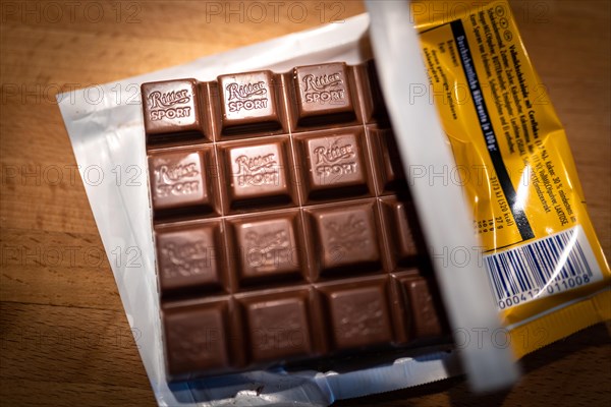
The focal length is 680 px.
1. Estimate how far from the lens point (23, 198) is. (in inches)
8.9 inches
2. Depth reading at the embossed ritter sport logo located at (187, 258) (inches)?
7.9 inches
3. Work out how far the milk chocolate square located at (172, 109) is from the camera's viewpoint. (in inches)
8.2 inches
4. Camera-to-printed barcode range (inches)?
8.1 inches
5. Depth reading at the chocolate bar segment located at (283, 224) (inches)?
8.0 inches
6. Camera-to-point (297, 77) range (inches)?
8.3 inches
